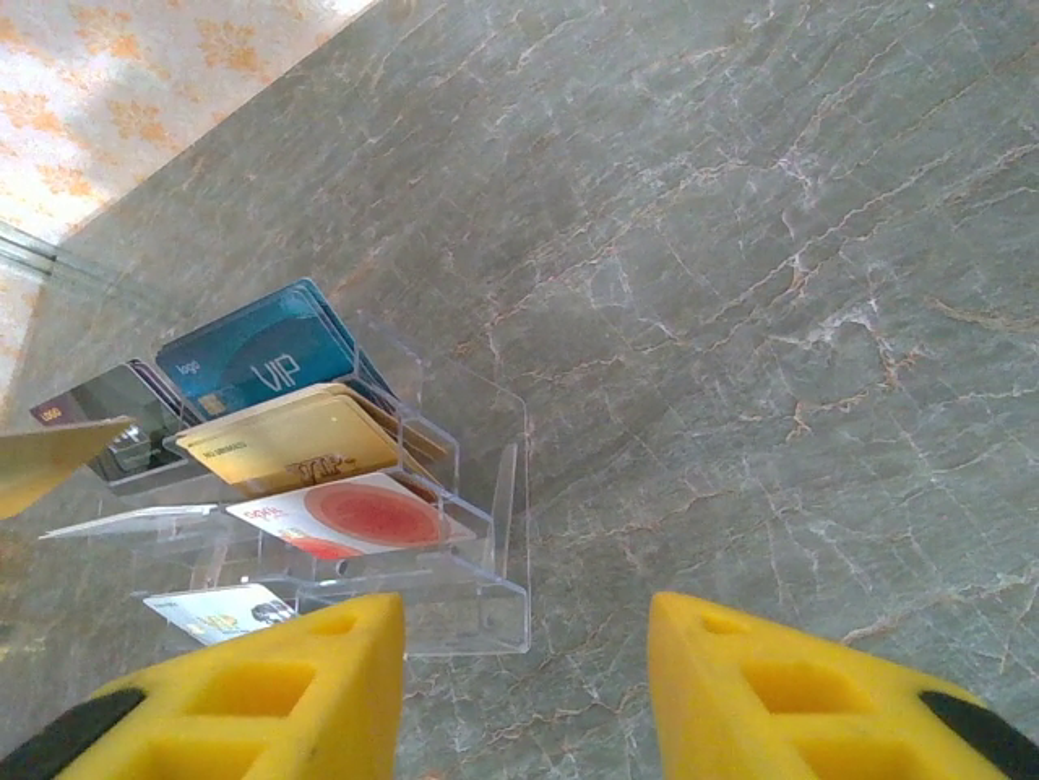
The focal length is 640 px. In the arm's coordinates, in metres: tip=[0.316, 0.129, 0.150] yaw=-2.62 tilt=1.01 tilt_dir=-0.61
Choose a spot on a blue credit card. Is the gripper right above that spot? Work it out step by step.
Blue credit card: pixel (271, 348)
Spot straight below the gripper: (776, 645)
Gap right in the picture ≈ -0.127 m
Gap up in the picture ≈ 0.096 m
Picture right, in the arm's axes = (cos(yaw), sin(yaw)) = (cos(-2.62), sin(-2.62)) = (-0.867, -0.498)
Picture up, in the arm's axes = (-sin(yaw), cos(yaw)) = (0.498, -0.867)
Move = gap right · picture right + gap up · picture up = -0.127 · (-0.867, -0.498) + 0.096 · (0.498, -0.867) = (0.158, -0.020) m
New position = tip + move = (0.316, 0.129) + (0.158, -0.020) = (0.474, 0.109) m
Distance to move = √(0.158² + (-0.020)²) = 0.159 m
Lined up (within 0.02 m)? 0.159 ≥ 0.02, so no
